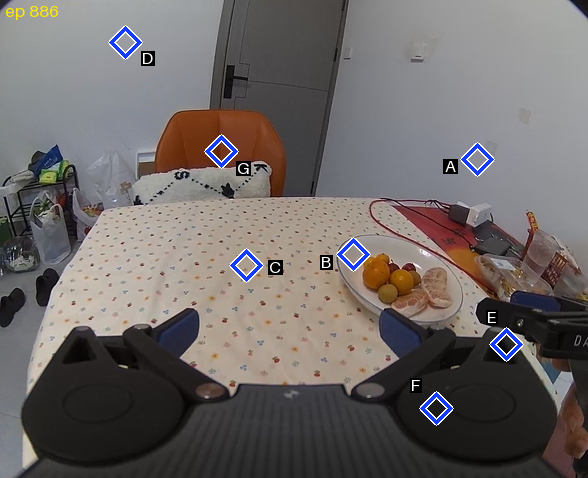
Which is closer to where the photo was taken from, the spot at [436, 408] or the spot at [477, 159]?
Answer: the spot at [436, 408]
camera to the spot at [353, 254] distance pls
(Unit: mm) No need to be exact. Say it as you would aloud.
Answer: four hundred twenty-six millimetres
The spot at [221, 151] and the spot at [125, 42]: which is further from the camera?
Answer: the spot at [125, 42]
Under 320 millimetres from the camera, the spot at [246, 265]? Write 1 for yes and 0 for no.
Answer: 0
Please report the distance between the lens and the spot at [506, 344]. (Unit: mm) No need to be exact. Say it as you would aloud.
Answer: sixty-nine millimetres
